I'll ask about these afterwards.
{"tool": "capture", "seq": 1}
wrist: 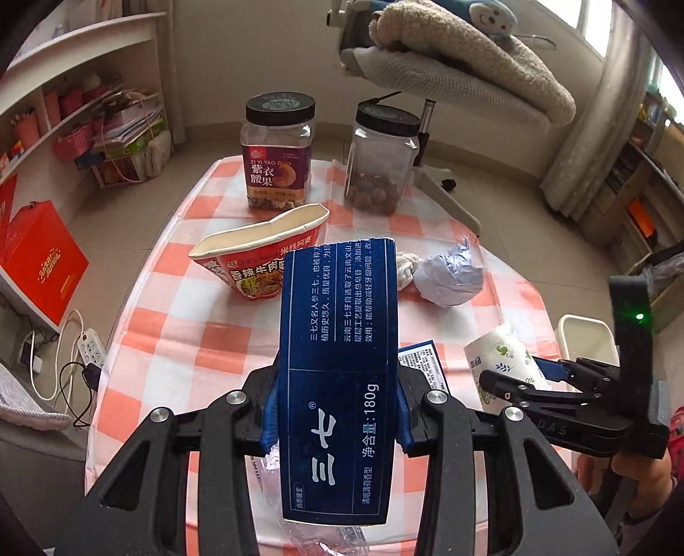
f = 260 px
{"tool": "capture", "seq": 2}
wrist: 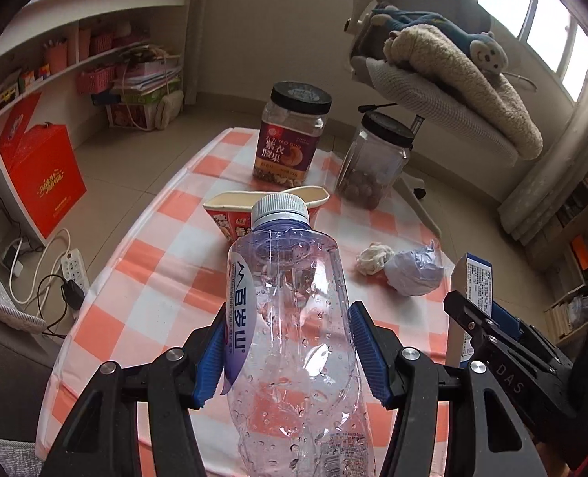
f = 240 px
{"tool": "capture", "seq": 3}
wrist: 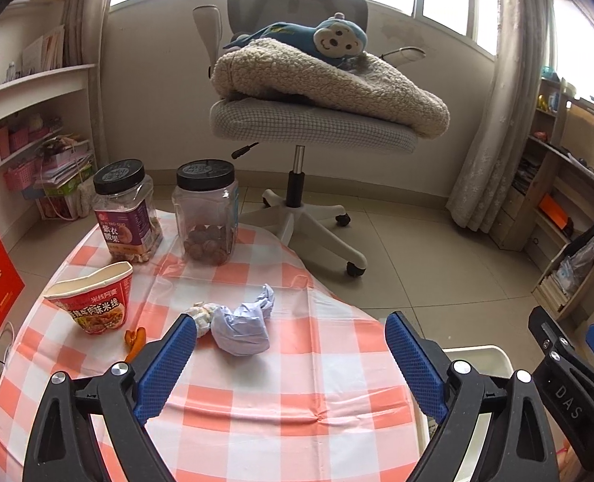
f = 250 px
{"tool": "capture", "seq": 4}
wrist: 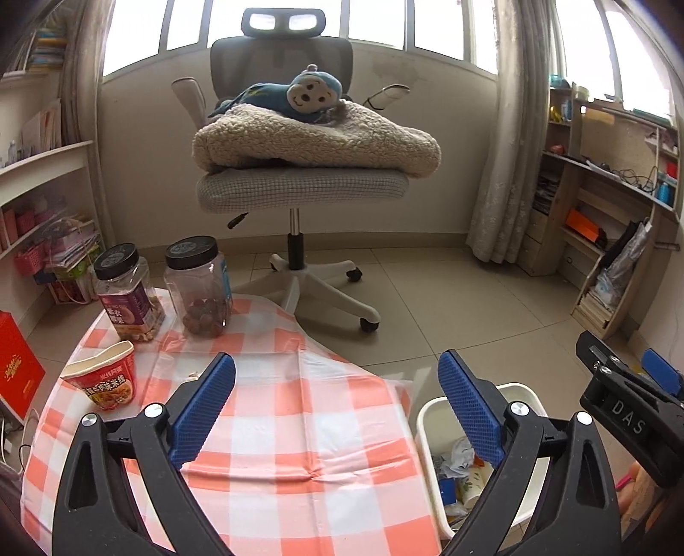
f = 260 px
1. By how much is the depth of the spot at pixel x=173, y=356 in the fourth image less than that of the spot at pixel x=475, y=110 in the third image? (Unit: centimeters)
65.3 cm
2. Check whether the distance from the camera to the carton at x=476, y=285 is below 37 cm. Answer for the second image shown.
yes
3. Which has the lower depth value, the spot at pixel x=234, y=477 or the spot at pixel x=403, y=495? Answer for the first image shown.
the spot at pixel x=234, y=477
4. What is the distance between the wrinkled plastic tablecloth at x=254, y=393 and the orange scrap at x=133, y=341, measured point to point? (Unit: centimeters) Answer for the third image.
17.0 cm
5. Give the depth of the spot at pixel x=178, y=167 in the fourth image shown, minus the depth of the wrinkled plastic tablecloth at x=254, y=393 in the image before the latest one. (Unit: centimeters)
74.0 cm
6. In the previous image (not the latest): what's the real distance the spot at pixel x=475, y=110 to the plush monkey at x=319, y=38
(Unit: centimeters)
123.1 cm
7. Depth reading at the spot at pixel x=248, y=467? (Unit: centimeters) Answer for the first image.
19.3 cm
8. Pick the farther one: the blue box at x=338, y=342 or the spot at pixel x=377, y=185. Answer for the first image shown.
the spot at pixel x=377, y=185
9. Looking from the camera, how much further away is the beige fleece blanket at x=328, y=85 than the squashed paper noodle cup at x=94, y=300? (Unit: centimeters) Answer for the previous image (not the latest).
16.5 cm
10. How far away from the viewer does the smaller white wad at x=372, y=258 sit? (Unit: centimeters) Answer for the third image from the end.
32.3 cm
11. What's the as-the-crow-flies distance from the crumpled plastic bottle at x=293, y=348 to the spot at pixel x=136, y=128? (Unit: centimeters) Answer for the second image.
130.8 cm
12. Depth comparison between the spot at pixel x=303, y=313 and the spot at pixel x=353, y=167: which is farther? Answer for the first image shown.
the spot at pixel x=353, y=167
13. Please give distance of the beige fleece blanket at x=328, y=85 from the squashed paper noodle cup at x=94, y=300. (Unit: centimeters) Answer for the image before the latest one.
50.9 cm
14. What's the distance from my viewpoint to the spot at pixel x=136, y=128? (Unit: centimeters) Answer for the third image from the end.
93.5 cm
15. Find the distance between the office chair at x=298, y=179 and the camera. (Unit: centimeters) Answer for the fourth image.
45.3 cm
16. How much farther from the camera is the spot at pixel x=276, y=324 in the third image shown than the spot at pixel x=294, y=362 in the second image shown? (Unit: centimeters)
25.7 cm
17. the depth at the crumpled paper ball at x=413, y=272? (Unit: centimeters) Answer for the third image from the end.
29.5 cm
